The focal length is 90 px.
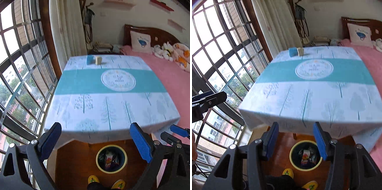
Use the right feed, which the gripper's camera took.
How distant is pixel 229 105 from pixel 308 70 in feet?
2.185

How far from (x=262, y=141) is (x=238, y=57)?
816 millimetres

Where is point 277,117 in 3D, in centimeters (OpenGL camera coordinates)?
(-3.4, -8.1, -31.7)

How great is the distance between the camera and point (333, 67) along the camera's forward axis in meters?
0.400

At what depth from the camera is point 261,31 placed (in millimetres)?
739

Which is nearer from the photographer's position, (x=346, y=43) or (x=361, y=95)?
(x=361, y=95)

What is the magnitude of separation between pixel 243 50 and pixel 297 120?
2.651 feet

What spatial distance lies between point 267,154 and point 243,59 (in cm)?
86.0

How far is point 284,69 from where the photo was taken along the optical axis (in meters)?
0.521

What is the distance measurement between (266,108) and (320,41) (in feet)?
4.045

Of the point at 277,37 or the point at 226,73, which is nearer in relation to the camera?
the point at 226,73

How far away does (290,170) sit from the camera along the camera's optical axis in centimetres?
62.5

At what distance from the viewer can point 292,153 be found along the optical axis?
1.877 feet

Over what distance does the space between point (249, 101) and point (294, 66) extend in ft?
1.051

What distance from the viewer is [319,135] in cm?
8.6

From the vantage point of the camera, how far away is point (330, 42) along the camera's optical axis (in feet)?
3.314

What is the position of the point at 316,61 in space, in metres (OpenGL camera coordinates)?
(0.166, 0.194, -0.476)

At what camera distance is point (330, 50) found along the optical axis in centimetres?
53.7

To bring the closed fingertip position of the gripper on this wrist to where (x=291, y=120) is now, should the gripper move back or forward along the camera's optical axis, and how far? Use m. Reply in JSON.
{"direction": "forward", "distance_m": 0.169}

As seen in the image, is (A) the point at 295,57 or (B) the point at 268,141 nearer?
(B) the point at 268,141

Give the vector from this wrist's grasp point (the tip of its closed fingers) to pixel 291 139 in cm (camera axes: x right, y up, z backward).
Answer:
(3.3, -43.1, -74.7)

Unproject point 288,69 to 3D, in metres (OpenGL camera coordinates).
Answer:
(0.008, 0.151, -0.508)

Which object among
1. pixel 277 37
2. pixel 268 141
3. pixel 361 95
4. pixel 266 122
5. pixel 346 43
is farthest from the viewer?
pixel 346 43

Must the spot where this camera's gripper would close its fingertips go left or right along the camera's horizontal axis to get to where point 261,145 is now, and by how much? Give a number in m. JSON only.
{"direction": "left", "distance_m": 0.040}

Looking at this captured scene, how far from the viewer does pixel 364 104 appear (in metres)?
0.219

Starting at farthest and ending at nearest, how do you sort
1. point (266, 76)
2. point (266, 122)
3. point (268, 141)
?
point (266, 76) → point (266, 122) → point (268, 141)

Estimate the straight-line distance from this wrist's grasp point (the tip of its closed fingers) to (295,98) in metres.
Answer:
0.218
